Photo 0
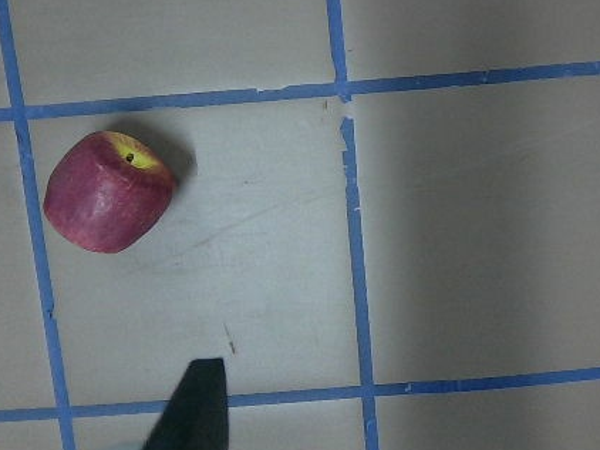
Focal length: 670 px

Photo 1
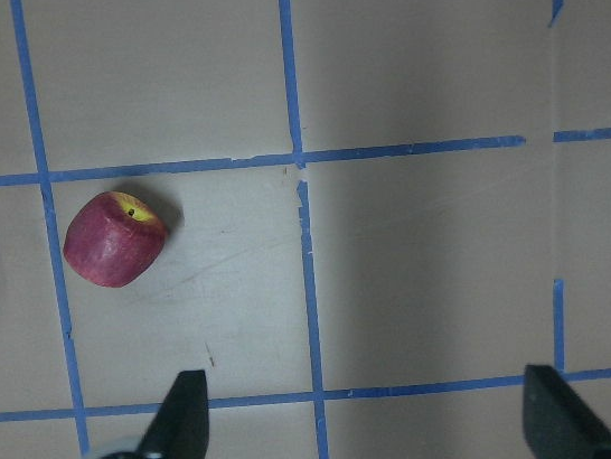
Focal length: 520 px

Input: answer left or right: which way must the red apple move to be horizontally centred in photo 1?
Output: right
